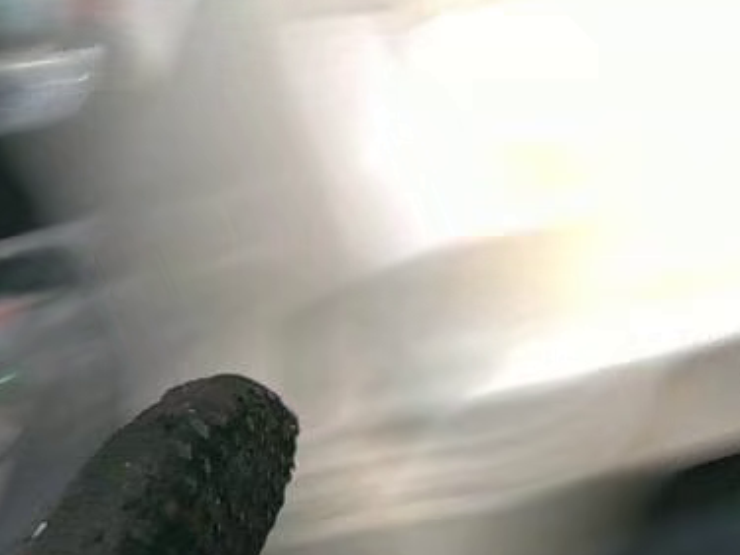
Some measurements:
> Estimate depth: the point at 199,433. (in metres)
I'd estimate 0.081 m.
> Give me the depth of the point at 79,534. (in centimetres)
Approximately 6.6 cm.
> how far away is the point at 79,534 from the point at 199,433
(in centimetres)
About 1.7 cm, straight-line.
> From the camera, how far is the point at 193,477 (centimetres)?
I'd estimate 7.7 cm.
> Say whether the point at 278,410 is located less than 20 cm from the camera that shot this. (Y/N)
Y
